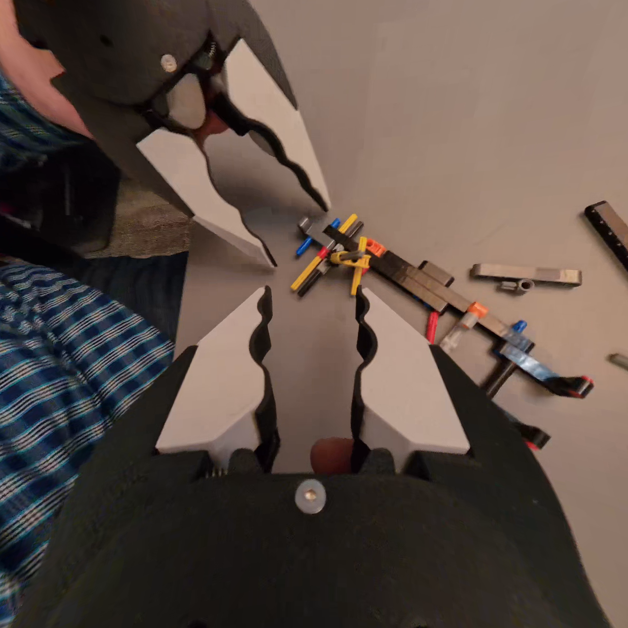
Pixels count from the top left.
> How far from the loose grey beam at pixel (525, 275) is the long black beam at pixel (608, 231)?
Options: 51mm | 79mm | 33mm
51mm
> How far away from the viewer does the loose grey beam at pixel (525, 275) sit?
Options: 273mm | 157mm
157mm
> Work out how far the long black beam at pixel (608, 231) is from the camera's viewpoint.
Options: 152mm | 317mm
152mm
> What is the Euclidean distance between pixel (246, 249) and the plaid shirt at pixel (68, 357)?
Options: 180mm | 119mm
180mm
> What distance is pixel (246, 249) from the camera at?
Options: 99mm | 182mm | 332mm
182mm
